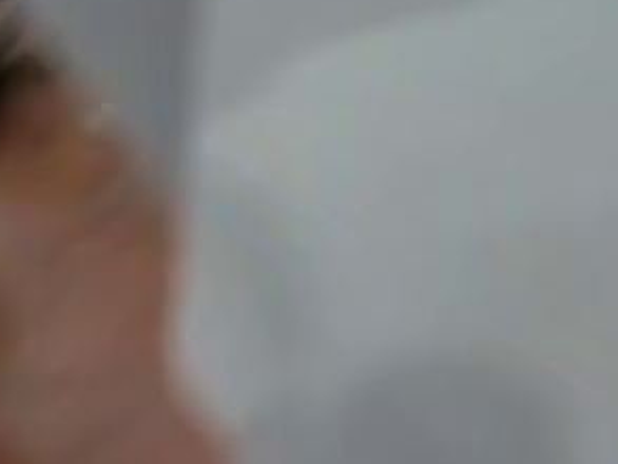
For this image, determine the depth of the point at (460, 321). approx. 37.5 cm
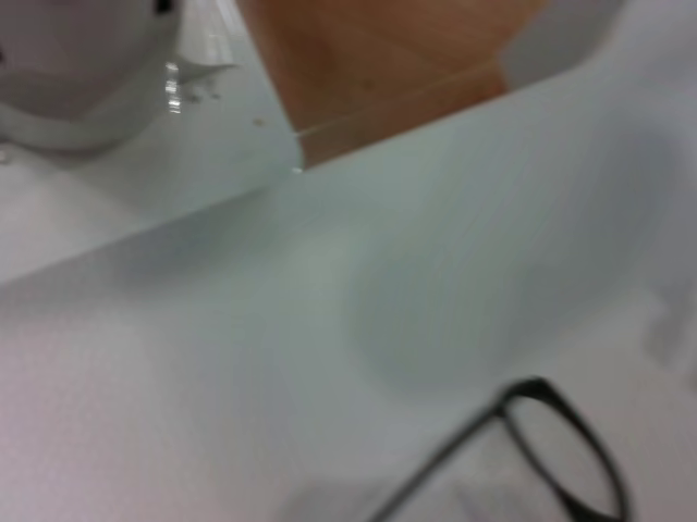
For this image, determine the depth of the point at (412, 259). approx. 25.7 cm
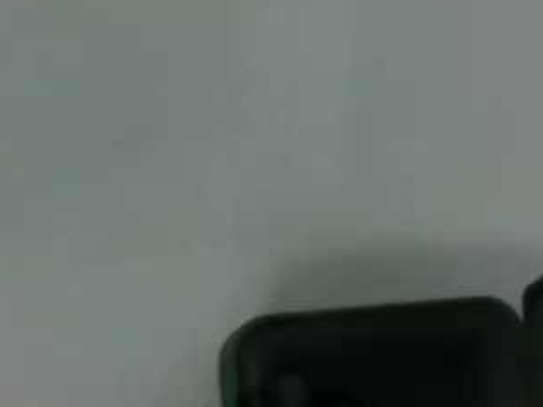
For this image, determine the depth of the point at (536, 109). approx. 25.5 cm
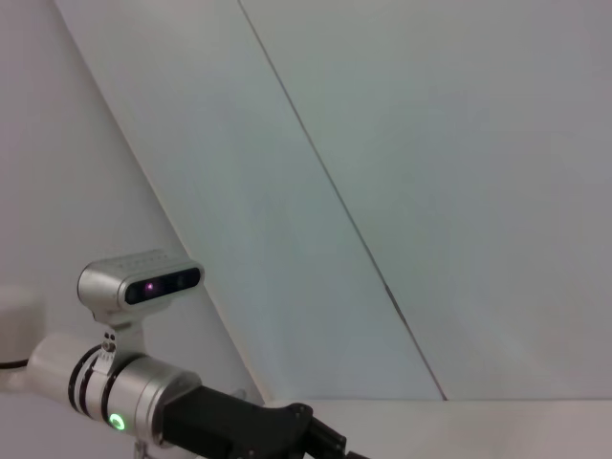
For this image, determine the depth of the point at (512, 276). approx. 53.9 cm
